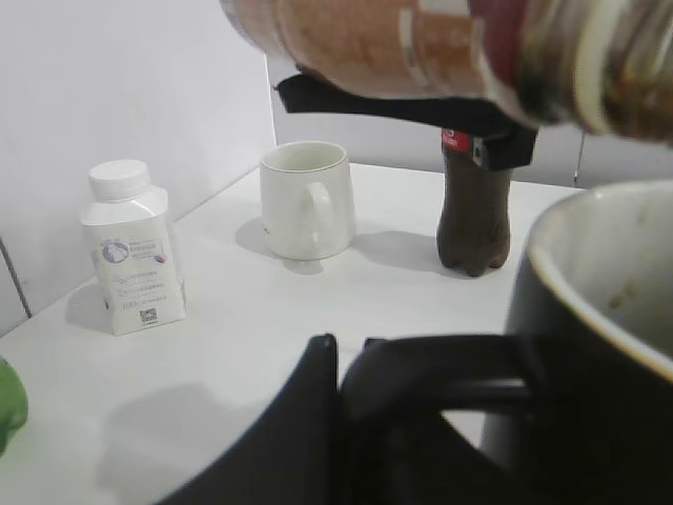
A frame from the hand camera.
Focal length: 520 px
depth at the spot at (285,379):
35 cm.
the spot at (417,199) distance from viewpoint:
60 cm.
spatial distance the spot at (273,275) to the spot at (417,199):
21 cm.
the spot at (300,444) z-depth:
7 cm.
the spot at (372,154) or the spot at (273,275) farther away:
The spot at (372,154).
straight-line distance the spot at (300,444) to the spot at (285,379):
29 cm.
